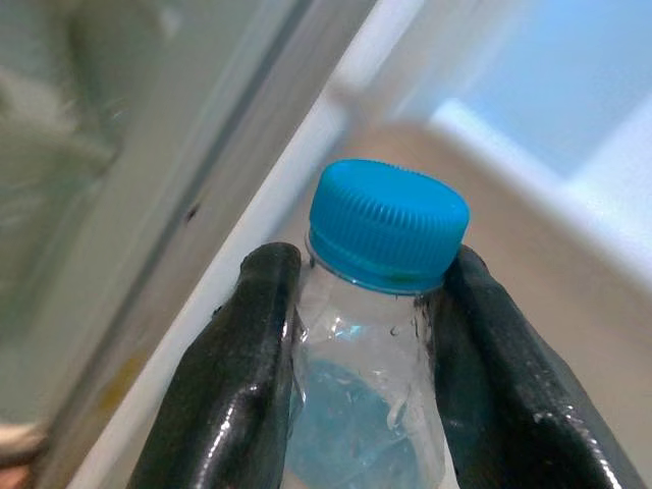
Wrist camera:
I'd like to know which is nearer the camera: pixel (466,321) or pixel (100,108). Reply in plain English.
Pixel (466,321) is closer.

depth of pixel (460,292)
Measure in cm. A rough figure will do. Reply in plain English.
Around 7 centimetres.

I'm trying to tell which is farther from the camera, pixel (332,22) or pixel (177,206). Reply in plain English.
My answer is pixel (177,206).

